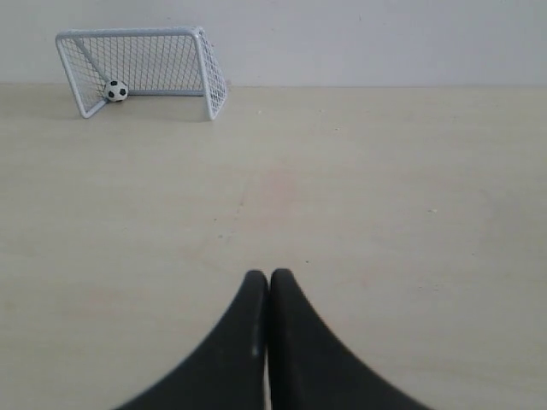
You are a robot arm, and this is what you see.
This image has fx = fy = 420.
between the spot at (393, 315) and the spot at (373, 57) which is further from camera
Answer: the spot at (373, 57)
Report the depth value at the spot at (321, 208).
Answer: about 42.2 cm
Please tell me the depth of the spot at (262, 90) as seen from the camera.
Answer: about 67.3 cm
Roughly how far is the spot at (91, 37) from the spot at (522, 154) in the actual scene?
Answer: about 54.6 cm
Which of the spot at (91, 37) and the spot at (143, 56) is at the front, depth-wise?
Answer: the spot at (91, 37)
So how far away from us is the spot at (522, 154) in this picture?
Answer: about 47.6 cm
